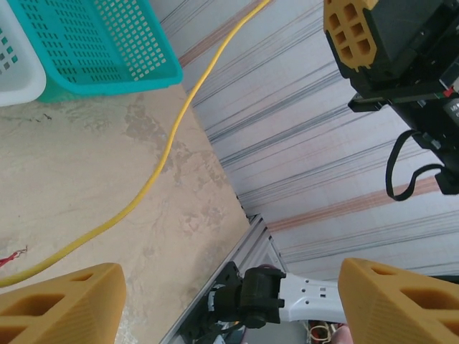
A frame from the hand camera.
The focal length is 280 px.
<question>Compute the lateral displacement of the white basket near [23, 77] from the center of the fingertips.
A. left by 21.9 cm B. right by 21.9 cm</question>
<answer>A</answer>
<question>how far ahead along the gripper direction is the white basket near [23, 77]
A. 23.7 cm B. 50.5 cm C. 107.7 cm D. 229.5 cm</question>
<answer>A</answer>
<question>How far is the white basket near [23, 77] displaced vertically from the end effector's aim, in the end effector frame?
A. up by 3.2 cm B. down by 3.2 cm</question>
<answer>A</answer>
